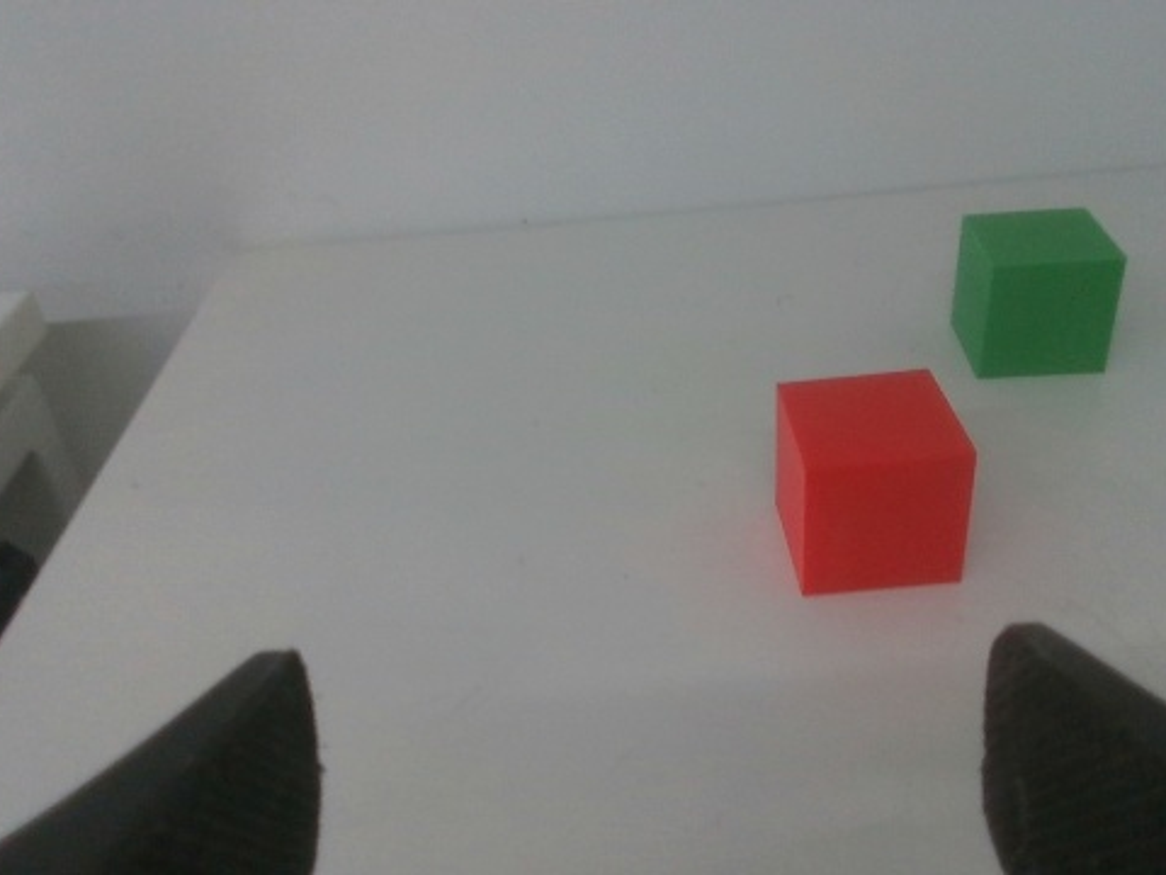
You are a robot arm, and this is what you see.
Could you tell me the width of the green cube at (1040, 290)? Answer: 66 mm
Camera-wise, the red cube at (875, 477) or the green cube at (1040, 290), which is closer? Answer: the red cube
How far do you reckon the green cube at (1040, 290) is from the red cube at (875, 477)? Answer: 158 mm
